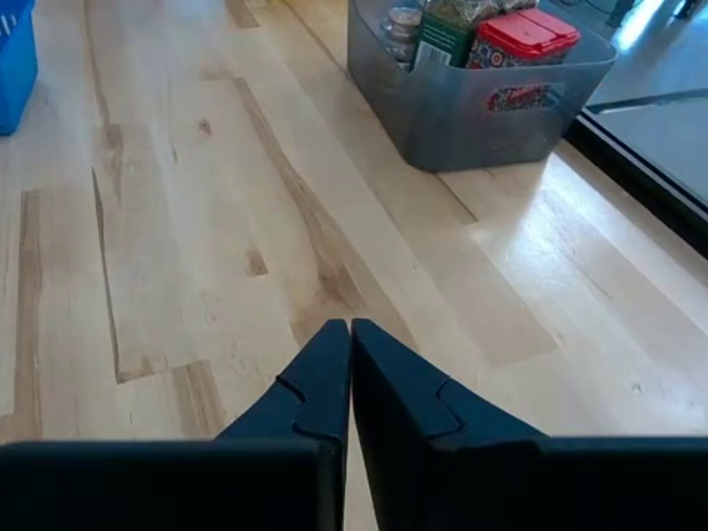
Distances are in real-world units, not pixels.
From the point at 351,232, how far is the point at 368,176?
0.06 m

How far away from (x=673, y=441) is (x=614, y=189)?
37.6cm

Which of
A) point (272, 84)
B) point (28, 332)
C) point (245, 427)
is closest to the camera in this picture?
point (245, 427)

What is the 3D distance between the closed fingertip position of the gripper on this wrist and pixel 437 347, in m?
0.15

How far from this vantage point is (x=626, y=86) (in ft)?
7.03

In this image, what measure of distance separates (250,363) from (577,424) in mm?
159

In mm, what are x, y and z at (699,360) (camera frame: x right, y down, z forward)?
(184, 51, 272)

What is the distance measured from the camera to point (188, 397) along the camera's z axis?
21.7cm

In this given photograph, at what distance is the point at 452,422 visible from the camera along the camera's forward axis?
0.206ft

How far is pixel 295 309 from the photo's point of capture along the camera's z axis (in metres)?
0.26

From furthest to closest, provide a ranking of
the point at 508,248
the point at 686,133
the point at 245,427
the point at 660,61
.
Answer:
1. the point at 660,61
2. the point at 686,133
3. the point at 508,248
4. the point at 245,427

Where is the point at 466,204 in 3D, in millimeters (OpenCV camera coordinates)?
(76, -42, 335)

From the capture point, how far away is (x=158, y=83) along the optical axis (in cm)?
39.3

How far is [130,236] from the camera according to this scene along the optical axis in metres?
0.28

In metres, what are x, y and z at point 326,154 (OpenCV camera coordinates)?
(-0.021, -0.082, 0.354)

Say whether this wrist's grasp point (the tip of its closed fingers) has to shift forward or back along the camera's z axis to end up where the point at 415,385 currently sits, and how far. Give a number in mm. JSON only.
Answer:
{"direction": "back", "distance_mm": 36}

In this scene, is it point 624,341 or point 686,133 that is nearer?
point 624,341

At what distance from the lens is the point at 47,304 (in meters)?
0.24

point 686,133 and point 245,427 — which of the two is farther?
point 686,133

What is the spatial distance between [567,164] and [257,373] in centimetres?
29.1

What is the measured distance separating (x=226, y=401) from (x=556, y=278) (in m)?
0.20

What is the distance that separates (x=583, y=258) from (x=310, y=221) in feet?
0.57

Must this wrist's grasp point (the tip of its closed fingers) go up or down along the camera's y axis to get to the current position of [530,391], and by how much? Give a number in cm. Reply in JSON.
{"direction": "down", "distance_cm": 4.4}

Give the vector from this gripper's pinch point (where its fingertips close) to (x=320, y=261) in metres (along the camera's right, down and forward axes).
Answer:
(-0.021, -0.020, 0.174)

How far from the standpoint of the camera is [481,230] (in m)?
0.32

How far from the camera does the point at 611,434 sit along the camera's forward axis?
23.6cm

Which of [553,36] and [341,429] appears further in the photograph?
[553,36]
